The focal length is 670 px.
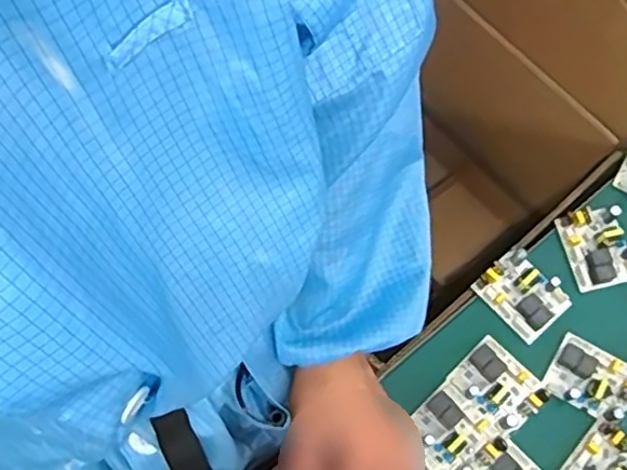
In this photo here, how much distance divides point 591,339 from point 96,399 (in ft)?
1.73

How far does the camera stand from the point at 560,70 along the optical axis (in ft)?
2.48

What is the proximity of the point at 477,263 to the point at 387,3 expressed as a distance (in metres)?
0.72

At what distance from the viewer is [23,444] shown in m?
0.32

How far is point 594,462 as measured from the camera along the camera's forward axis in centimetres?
61.0

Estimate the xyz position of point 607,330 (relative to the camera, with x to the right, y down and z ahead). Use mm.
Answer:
(292, 95, 663)

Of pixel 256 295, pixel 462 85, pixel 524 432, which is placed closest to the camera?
pixel 256 295

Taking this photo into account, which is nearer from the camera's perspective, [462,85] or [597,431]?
[597,431]

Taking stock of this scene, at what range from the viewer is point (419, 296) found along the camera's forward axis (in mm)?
489

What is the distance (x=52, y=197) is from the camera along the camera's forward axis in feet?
0.82

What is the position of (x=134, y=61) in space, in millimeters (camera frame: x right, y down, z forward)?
(-65, -62, 251)

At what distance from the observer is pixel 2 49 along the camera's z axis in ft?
0.72

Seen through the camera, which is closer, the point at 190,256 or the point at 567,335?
the point at 190,256

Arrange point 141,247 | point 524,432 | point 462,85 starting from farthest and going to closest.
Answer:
point 462,85
point 524,432
point 141,247

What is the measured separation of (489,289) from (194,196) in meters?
0.45

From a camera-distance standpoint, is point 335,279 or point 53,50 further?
point 335,279

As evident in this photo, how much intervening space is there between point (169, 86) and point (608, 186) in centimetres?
58.6

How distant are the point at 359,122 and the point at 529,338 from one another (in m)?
0.35

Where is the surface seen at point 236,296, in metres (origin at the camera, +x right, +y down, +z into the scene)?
(-0.038, 0.031, 0.331)

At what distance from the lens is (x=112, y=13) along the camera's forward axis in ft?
0.78

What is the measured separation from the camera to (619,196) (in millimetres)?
717

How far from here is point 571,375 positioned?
2.089 ft

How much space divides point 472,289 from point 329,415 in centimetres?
25.6
